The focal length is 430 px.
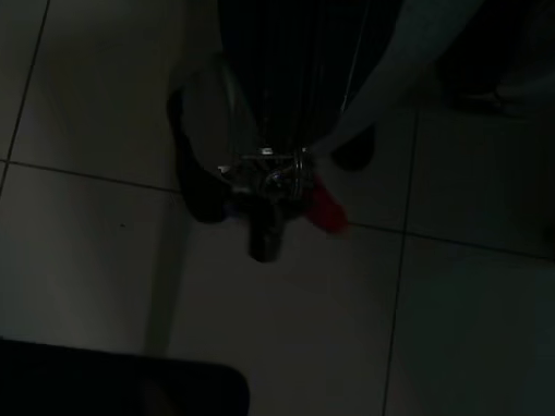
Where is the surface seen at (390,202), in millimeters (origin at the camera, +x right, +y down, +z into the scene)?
(174, -9, 669)

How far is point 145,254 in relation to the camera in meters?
0.59

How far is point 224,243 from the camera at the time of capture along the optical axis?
617 millimetres

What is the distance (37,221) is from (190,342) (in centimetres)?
26.5

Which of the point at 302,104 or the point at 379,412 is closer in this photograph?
the point at 302,104

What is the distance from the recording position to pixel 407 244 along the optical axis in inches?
26.54

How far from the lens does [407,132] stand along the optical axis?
67.0cm

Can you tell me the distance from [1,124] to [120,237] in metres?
0.21

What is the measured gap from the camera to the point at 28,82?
21.65 inches

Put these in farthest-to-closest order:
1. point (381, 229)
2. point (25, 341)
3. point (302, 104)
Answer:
point (381, 229) > point (25, 341) > point (302, 104)

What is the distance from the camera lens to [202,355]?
1.999 feet

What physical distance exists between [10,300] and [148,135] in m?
0.28

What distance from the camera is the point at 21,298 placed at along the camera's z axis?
21.49 inches

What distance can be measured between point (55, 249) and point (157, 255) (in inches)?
5.26

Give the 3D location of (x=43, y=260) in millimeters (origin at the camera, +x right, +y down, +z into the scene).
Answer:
(-309, 70, 552)

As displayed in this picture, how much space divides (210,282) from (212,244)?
0.05 m

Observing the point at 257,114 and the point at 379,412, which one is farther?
the point at 379,412

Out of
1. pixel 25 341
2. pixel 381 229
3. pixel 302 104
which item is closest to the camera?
pixel 302 104

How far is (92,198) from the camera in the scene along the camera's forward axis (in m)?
0.57

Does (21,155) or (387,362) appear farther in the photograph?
(387,362)

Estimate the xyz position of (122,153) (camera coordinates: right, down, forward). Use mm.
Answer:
(-209, -74, 570)

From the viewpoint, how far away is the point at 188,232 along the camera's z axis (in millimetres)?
603

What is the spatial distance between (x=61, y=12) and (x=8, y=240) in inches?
12.41
